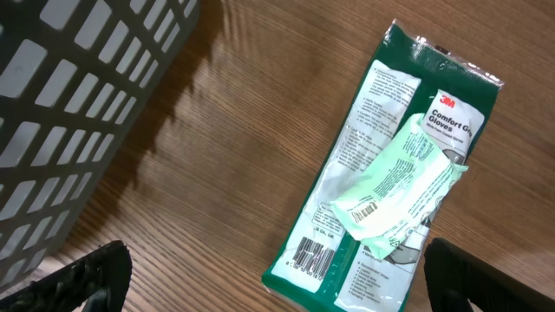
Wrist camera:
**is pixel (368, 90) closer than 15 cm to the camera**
nope

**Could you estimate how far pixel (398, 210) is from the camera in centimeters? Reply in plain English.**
It's 24.6 cm away.

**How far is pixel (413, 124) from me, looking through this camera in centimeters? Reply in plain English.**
Its depth is about 25.3 cm.

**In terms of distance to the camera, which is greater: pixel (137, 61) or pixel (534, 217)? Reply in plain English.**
Pixel (534, 217) lies farther out.

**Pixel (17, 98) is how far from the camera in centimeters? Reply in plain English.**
That's 13.9 cm.

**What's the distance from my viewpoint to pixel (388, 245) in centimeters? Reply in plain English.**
Around 25.7 cm.

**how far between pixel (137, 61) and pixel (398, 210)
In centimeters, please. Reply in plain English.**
25.0 cm or so.

